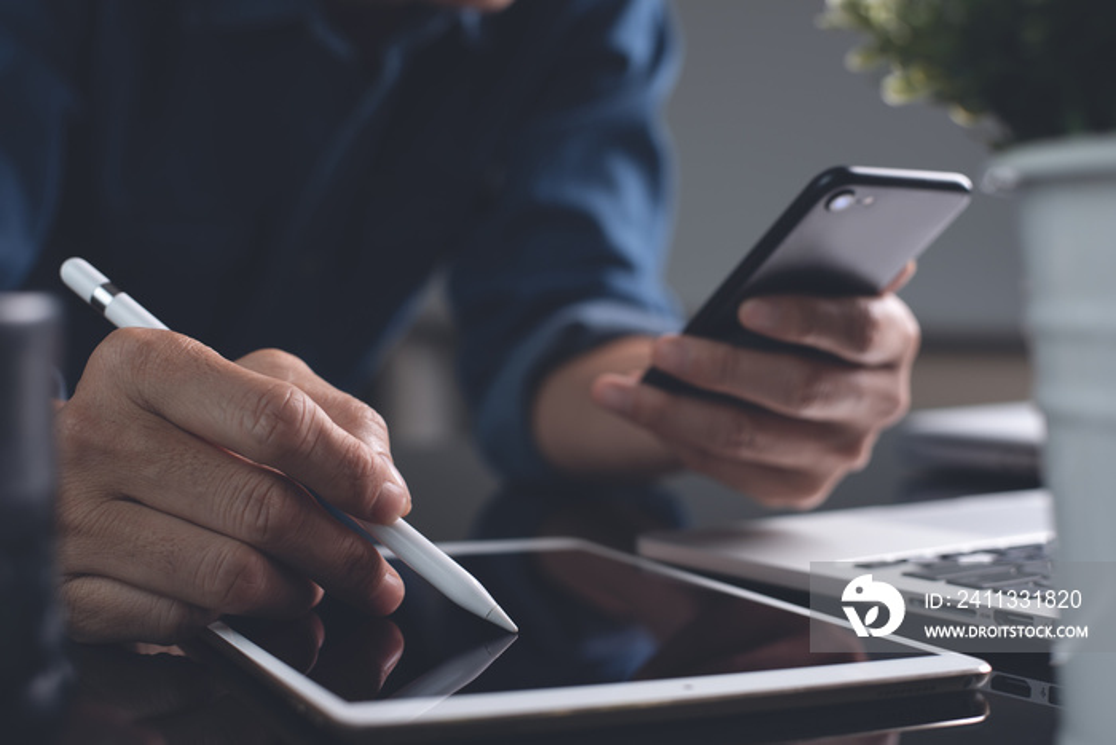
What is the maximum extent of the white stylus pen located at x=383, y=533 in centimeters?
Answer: About 16.7 centimeters.
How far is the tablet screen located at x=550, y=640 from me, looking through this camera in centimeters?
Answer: 44.6 centimeters.
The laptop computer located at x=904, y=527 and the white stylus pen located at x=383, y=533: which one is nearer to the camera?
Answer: The white stylus pen is closest.
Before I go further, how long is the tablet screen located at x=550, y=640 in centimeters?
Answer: I'd guess 18.9 centimeters.
